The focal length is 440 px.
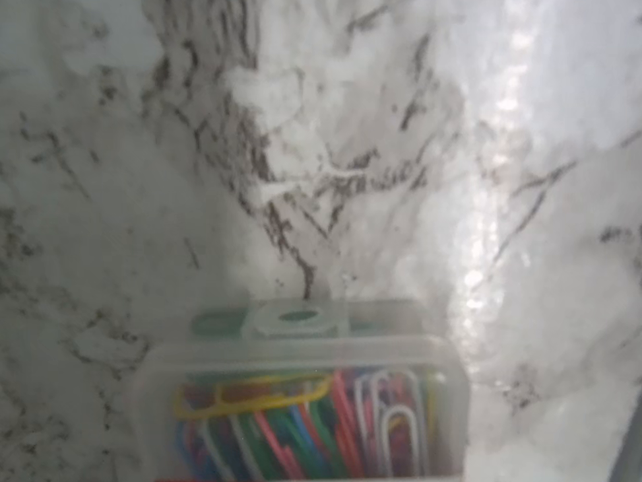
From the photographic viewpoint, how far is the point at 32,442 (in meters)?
0.089

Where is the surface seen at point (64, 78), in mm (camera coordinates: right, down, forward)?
(-40, -23, 71)

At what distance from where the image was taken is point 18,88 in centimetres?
7.1

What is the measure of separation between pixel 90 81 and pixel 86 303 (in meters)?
0.036

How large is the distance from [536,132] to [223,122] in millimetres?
50

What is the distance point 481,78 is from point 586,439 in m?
0.071

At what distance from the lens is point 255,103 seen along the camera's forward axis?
7.3 centimetres

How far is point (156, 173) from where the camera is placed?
75 mm

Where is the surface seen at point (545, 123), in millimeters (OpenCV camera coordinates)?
(35, -17, 74)

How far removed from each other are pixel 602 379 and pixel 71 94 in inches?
4.19

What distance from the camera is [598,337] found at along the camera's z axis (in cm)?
8.4

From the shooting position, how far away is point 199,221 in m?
0.077

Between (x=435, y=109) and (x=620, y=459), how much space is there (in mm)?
80

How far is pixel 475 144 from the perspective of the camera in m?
0.074

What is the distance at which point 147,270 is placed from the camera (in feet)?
0.260

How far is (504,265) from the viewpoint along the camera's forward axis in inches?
3.14

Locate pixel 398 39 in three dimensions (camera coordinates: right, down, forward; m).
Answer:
(0.011, -0.027, 0.070)
